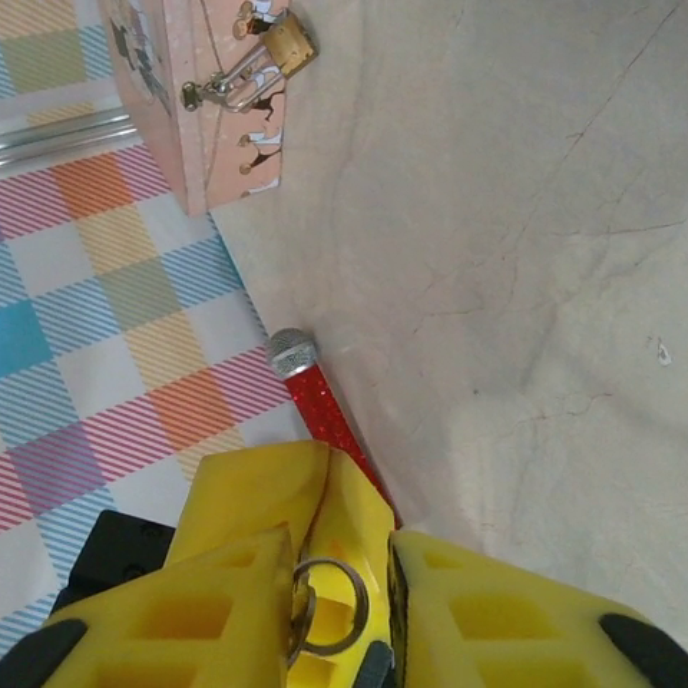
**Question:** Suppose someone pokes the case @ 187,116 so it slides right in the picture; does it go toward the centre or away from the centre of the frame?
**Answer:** toward the centre

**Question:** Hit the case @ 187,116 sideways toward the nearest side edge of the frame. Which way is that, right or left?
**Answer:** left

